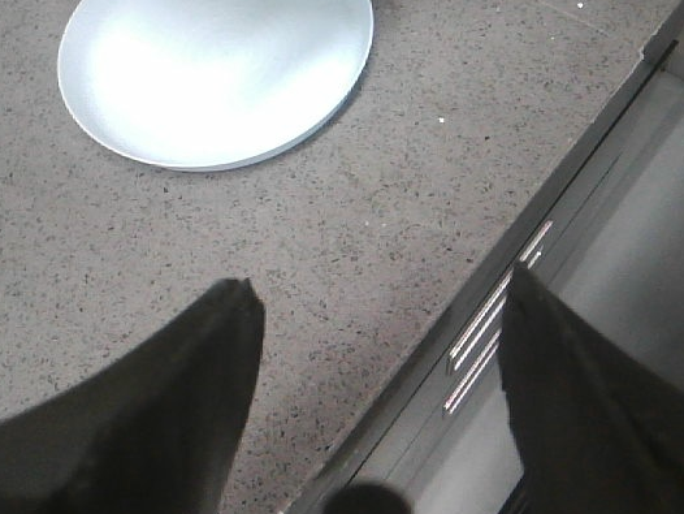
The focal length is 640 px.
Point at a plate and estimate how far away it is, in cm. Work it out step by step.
Location: (210, 54)
Edge pixels: (62, 36), (363, 69)
Size in the image = sqrt((363 - 62)^2 + (69 - 36)^2) = 303 px
Physical size ≈ 18.2 cm
Distance from the camera = focal length * physical size / size in the image = 640 * 18.2 / 303 = 38.4 cm
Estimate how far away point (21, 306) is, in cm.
31.9
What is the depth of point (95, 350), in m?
0.306
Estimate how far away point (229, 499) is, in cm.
26.9
